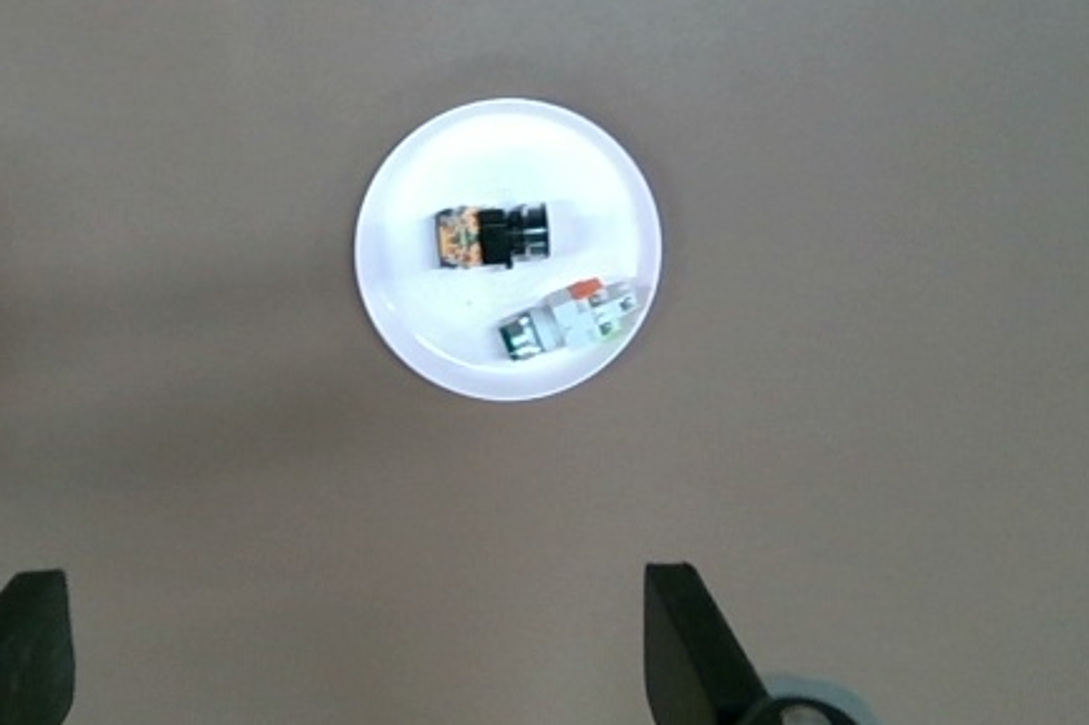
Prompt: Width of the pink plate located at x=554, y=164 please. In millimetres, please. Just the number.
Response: 186

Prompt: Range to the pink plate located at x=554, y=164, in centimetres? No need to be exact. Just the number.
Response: 60

